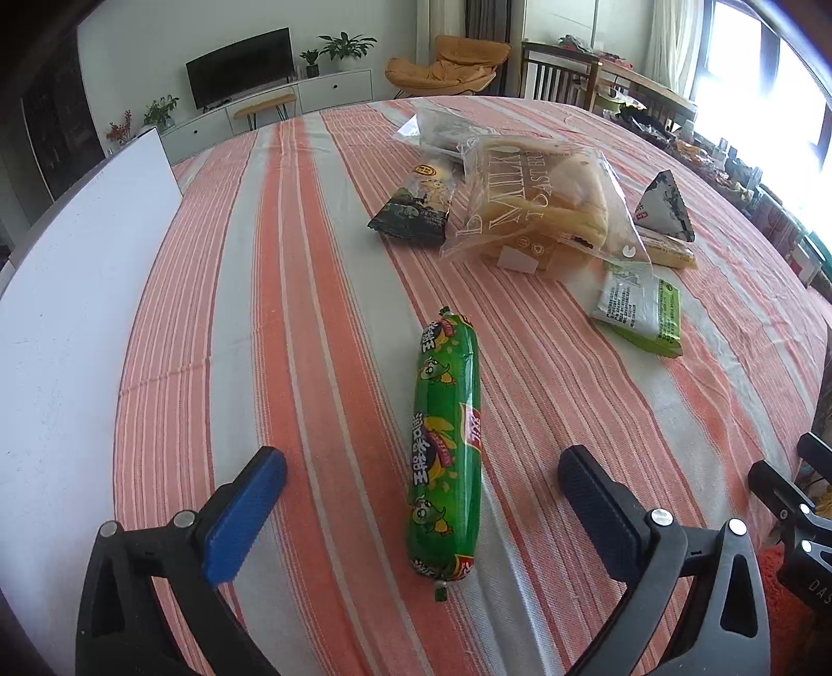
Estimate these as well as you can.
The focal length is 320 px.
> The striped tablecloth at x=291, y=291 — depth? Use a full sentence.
Measured from the camera, the striped tablecloth is 6 inches away.
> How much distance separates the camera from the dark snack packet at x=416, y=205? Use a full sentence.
The dark snack packet at x=416, y=205 is at a depth of 7 inches.
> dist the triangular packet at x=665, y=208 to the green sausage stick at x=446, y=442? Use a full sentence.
A straight line from the triangular packet at x=665, y=208 to the green sausage stick would be 9 inches long.
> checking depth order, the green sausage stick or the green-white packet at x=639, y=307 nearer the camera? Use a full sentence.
Of the two, the green sausage stick and the green-white packet at x=639, y=307, the one nearest the camera is the green sausage stick.
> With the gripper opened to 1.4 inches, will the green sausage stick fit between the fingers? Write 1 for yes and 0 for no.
1
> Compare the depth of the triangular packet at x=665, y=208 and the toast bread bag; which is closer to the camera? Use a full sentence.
Measured from the camera, the closer of the triangular packet at x=665, y=208 and the toast bread bag is the toast bread bag.
